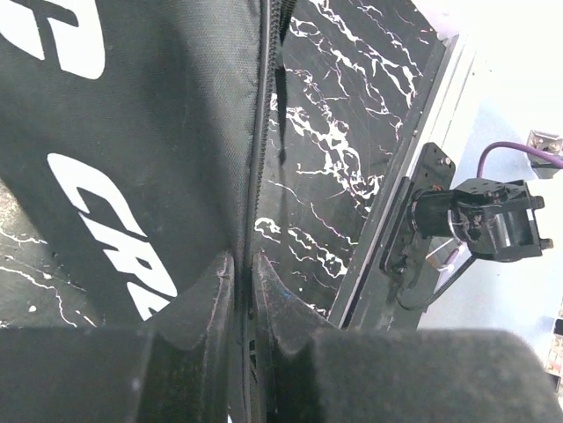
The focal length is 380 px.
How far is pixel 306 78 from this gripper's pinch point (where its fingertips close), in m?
0.337

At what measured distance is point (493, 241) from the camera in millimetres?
422

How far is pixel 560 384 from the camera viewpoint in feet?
2.479

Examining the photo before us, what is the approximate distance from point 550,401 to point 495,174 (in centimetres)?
70.8

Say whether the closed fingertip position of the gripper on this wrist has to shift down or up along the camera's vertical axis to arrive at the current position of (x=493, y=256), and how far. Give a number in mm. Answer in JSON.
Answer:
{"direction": "down", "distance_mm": 30}

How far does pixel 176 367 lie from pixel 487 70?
2.403 ft

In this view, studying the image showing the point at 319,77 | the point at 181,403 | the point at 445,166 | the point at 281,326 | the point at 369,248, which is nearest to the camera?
the point at 181,403

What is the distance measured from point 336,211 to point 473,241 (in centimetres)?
15.4

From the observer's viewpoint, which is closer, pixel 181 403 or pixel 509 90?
pixel 181 403

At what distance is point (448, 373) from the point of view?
3.2 centimetres

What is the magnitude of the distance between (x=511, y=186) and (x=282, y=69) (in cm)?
27.3

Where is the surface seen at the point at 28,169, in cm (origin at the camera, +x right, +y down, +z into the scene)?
(-18.0, -3.0, 25.4)

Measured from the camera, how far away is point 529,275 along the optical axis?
0.721 metres

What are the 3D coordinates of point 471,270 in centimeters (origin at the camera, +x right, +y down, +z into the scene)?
(29.2, 9.1, 61.6)

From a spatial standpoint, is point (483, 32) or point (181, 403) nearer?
point (181, 403)

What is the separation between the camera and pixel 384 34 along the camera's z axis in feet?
1.673

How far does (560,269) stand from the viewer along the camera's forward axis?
0.789 metres

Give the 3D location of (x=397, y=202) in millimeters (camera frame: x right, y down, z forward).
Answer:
(151, -12, 517)

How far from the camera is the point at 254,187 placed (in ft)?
0.404

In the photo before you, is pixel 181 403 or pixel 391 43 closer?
pixel 181 403

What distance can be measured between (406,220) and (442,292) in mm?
135

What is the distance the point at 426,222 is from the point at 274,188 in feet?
0.729

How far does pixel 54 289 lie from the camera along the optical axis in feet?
0.956

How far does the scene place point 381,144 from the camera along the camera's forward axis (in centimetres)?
50.5

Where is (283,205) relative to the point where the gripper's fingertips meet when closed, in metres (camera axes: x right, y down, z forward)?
(0.017, -0.025, 0.271)

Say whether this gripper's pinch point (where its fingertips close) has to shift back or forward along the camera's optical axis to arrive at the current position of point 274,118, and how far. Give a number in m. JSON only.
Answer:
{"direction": "forward", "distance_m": 0.265}

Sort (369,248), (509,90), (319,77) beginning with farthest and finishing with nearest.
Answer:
(509,90) → (369,248) → (319,77)
